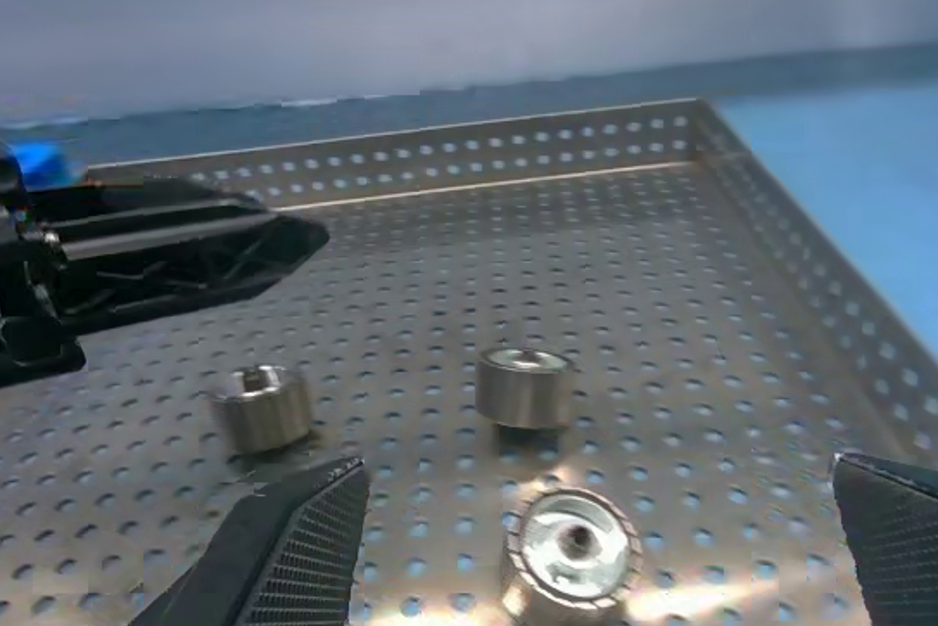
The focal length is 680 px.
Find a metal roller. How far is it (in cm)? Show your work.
Pixel: (524, 383)
Opposite edges: (478, 385), (571, 390)
Span in pixels = √((571 - 478)² + (390 - 385)²) = 93 px
Physical span ≈ 3.4 cm
Distance from the camera = focal length · physical span / span in pixels = 680 · 3.4 / 93 = 24.9 cm
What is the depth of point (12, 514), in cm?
25.3
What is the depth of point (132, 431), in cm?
28.6
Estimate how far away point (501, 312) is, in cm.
32.8
